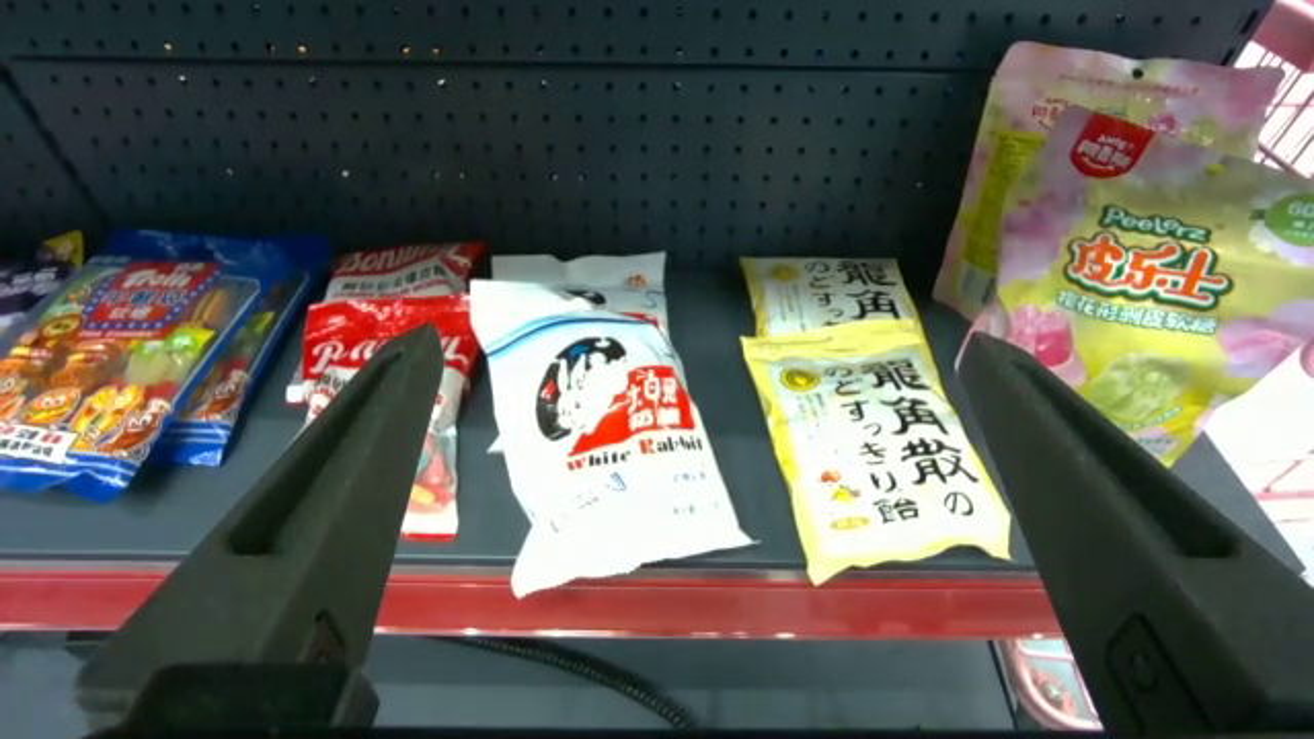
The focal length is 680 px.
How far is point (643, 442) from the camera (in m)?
0.340
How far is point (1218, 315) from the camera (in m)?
0.319
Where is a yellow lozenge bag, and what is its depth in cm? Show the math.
Location: (873, 444)
Endpoints: (783, 475), (960, 423)
Apparent span = √((960 − 783)² + (475 − 423)²) = 184 px
Physical span ≈ 10.7 cm
Distance from the camera = focal length × physical span / apparent span = 680 × 10.7 / 184 = 39.5 cm
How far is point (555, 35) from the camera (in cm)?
39.7
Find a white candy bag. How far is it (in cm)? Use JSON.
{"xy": [606, 411], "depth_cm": 35.6}
